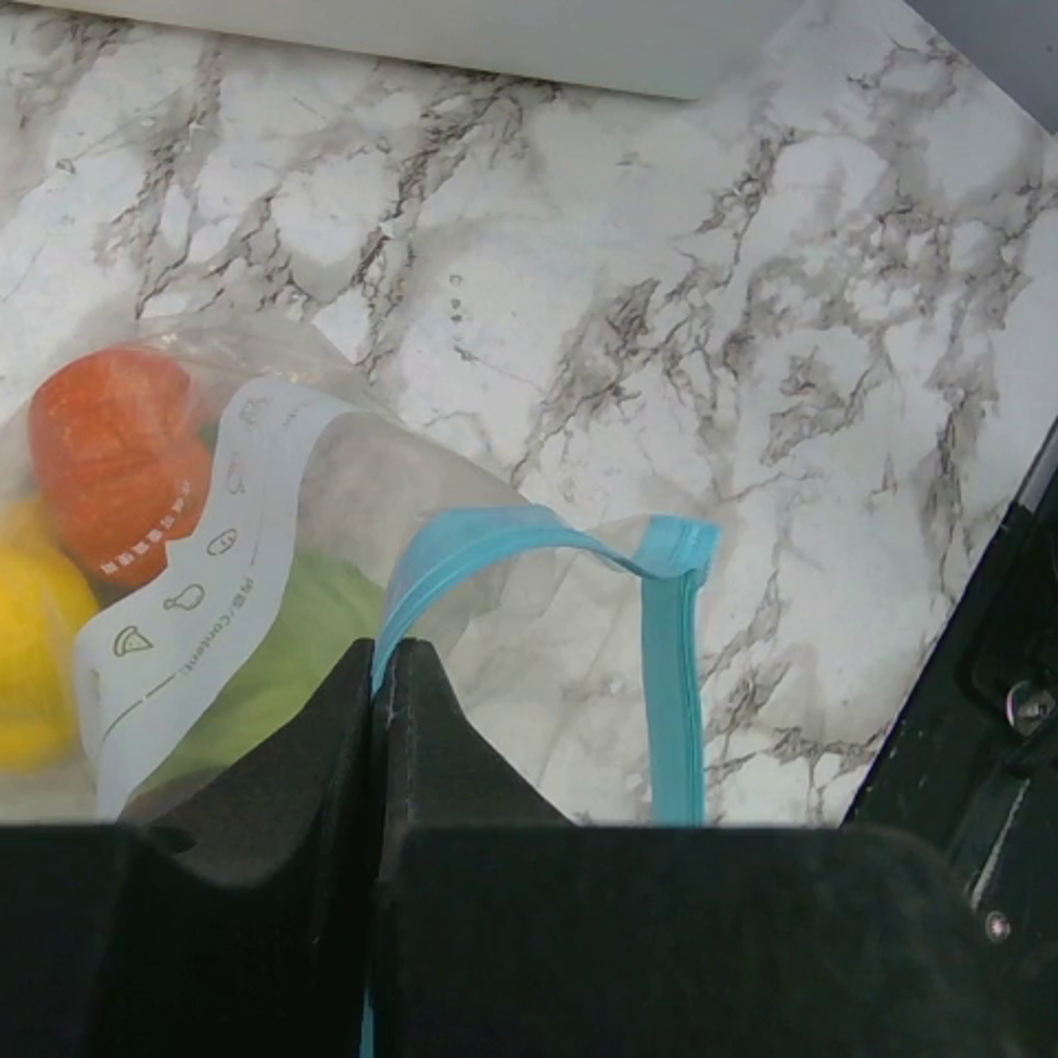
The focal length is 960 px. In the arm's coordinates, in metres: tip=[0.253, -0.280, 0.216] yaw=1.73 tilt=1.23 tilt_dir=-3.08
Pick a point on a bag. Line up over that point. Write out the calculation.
Bag: at (133, 497)
Going straight down, the gripper lands at: (247, 781)
Error right in the picture ≈ -0.043 m
Error up in the picture ≈ 0.066 m
Picture right, in the arm's axes = (cos(yaw), sin(yaw)) = (cos(1.73), sin(1.73)) = (-0.159, 0.987)
Picture up, in the arm's axes = (-sin(yaw), cos(yaw)) = (-0.987, -0.159)
Move = error right × picture right + error up × picture up = -0.043 × (-0.159, 0.987) + 0.066 × (-0.987, -0.159) = (-0.058, -0.053) m
Target = tip + move = (0.253, -0.280) + (-0.058, -0.053) = (0.195, -0.333) m
Distance to move = √((-0.058)² + (-0.053)²) = 0.079 m
Lined up already (within 0.02 m)? 0.079 ≥ 0.02, so no
